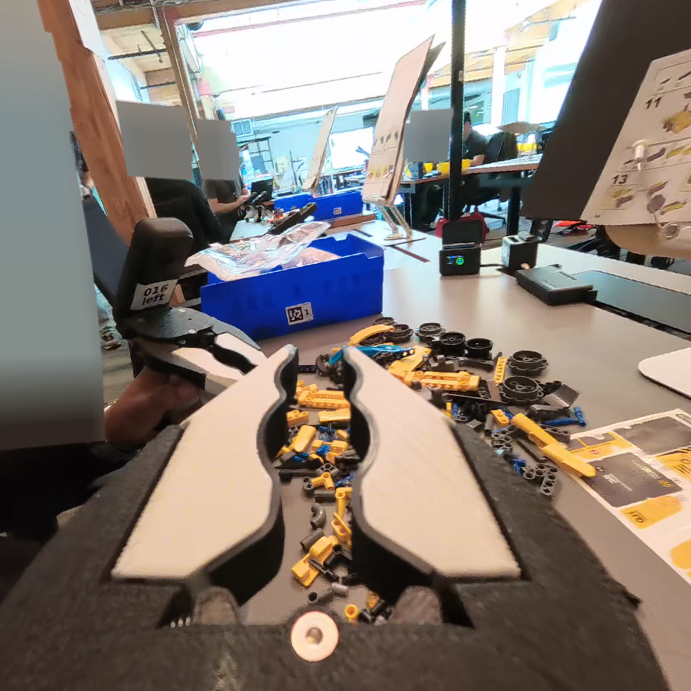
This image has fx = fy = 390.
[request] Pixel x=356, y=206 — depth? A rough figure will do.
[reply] 220 centimeters
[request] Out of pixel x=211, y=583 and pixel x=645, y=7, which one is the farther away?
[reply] pixel x=645, y=7
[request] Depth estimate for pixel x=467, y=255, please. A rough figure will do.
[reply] 78 centimeters
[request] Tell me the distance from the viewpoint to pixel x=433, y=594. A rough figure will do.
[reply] 6 centimeters
